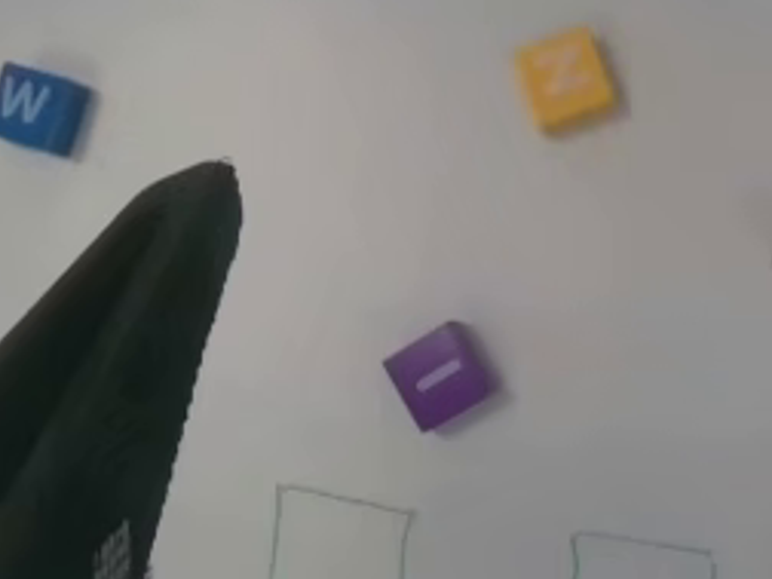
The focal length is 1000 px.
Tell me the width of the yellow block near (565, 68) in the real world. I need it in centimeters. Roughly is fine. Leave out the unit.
3
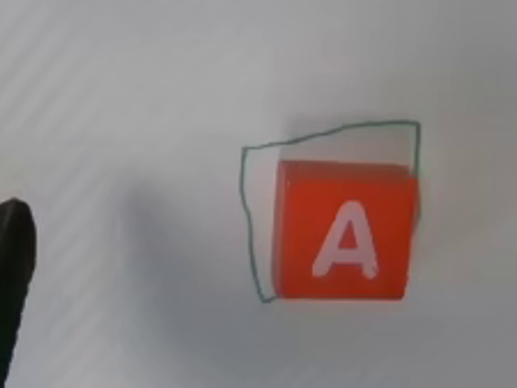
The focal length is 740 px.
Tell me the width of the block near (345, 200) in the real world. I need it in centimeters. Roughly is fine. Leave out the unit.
3
